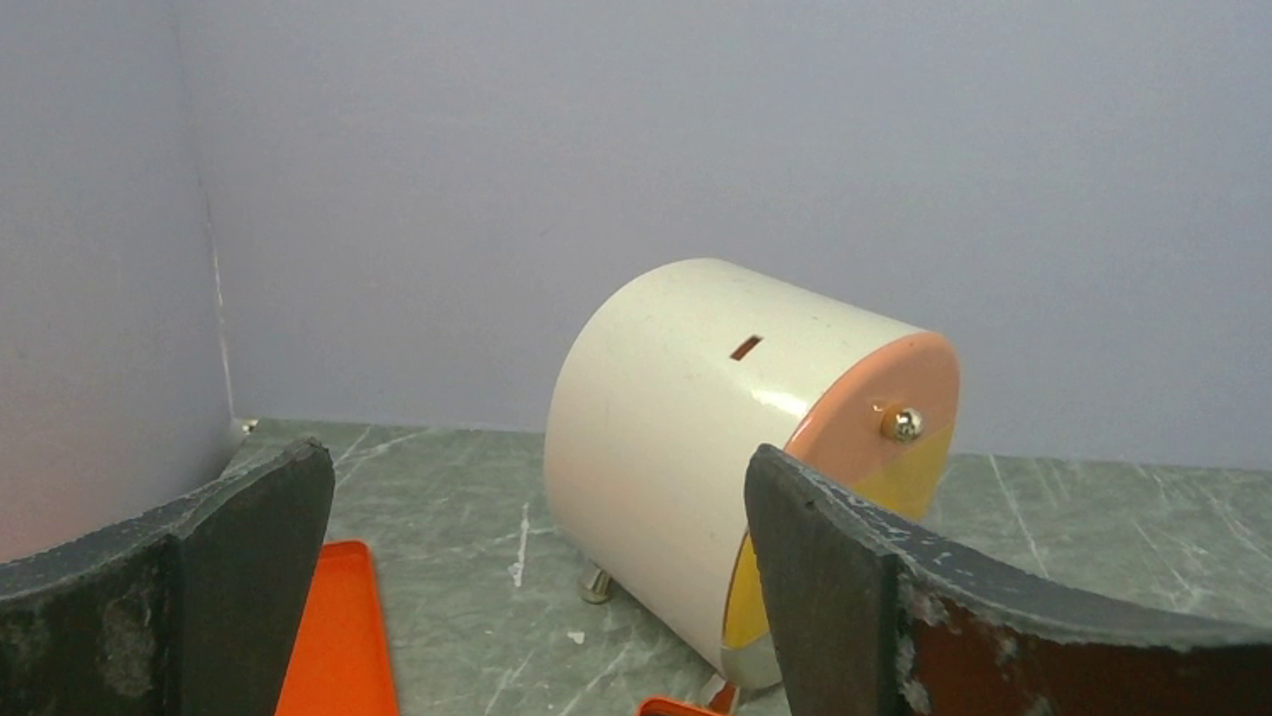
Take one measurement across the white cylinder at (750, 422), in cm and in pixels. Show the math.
Actual span ≈ 22.4 cm
Edge pixels: (677, 635), (797, 289)
Apparent span = √((797 - 677)² + (635 - 289)²) = 366 px
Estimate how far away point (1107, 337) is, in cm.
72.7
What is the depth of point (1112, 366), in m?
0.74
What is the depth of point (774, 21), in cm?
60.6
